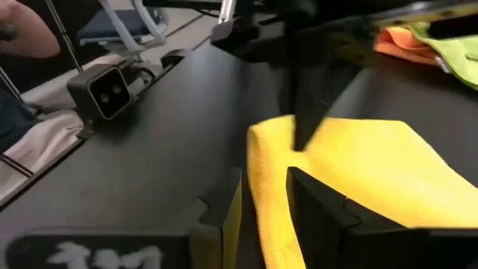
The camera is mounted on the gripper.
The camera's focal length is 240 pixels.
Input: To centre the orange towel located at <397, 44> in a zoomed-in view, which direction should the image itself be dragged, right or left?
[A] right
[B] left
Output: [B] left
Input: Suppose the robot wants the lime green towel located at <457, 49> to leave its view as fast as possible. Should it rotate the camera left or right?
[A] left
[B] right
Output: [A] left
